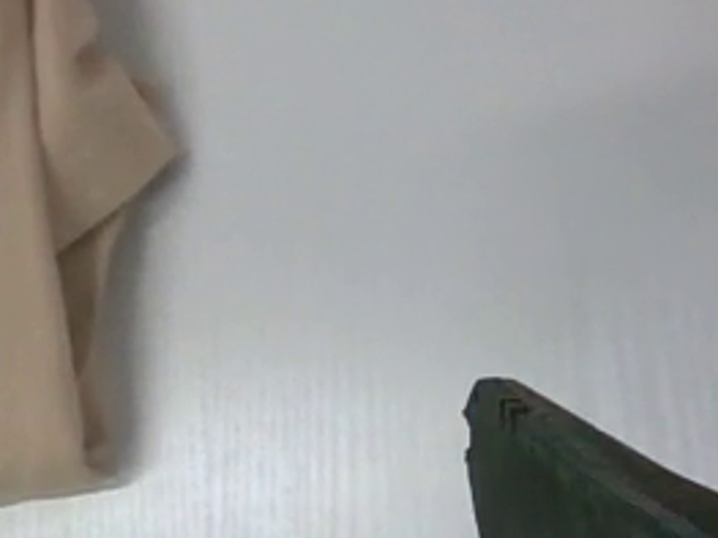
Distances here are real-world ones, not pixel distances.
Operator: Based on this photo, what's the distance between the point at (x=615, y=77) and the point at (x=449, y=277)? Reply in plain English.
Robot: The 3D distance between the point at (x=615, y=77) and the point at (x=449, y=277) comes to 2.7 in.
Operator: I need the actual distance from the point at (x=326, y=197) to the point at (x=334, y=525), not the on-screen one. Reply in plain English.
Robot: The distance of the point at (x=326, y=197) from the point at (x=334, y=525) is about 3.7 in.
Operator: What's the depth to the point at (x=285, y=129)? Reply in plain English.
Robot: In camera coordinates, the point at (x=285, y=129) has a depth of 14.1 in.
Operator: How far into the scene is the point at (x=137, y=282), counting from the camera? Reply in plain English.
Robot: The point at (x=137, y=282) lies at roughly 14.3 in from the camera.
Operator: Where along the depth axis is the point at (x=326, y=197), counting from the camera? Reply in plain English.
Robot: Looking through the camera, the point at (x=326, y=197) is about 13.8 in away.
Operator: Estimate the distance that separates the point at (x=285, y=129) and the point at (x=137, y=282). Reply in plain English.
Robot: Going straight from the point at (x=285, y=129) to the point at (x=137, y=282) covers 2.6 in.
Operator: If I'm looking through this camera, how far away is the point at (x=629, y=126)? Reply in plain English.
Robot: The point at (x=629, y=126) is at a depth of 13.0 in.
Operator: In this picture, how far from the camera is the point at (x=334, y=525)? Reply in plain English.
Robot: Relative to the camera, the point at (x=334, y=525) sits at a depth of 13.0 in.
